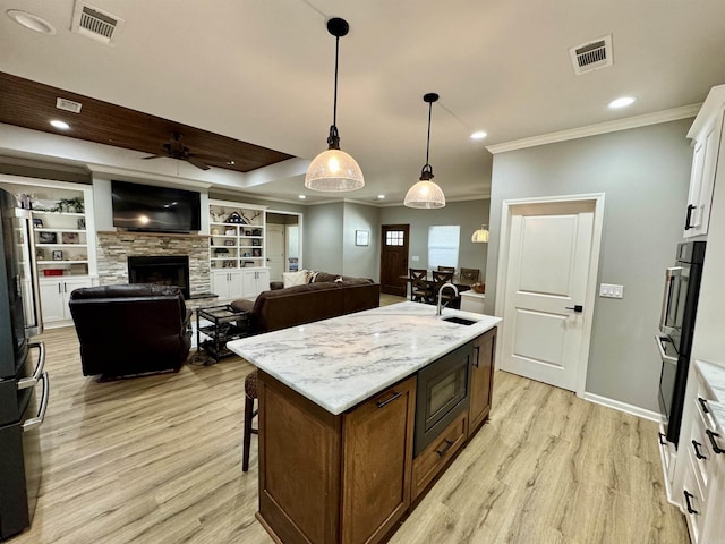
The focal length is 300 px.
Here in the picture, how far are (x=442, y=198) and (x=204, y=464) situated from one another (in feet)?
8.69

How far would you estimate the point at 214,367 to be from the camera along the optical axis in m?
3.60

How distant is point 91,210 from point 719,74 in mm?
7644

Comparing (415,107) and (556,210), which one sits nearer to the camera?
(415,107)

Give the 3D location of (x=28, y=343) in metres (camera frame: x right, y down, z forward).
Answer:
(-2.07, 0.45, 1.87)

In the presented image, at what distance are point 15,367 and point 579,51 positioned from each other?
3537 mm

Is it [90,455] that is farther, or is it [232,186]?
[232,186]

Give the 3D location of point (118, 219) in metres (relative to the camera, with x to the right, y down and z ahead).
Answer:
(-4.28, -0.92, 5.28)

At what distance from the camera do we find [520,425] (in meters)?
2.60

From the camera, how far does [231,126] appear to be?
3.20 m

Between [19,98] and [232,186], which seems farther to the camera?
[232,186]

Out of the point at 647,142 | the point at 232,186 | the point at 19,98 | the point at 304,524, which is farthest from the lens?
the point at 232,186

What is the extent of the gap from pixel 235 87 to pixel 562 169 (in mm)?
3143

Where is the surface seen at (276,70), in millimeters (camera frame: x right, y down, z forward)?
(-607, -1428, 2139)

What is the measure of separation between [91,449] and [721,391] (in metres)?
3.76

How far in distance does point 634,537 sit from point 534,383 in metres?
1.80

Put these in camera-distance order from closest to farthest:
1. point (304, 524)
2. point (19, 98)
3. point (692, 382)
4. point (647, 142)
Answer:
1. point (304, 524)
2. point (692, 382)
3. point (647, 142)
4. point (19, 98)

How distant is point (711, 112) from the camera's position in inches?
68.9

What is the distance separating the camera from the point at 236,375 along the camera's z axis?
3396mm

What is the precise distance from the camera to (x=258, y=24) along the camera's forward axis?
1682 millimetres

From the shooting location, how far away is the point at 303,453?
1.35m

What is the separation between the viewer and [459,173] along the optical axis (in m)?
5.08

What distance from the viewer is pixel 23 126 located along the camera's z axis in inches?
160
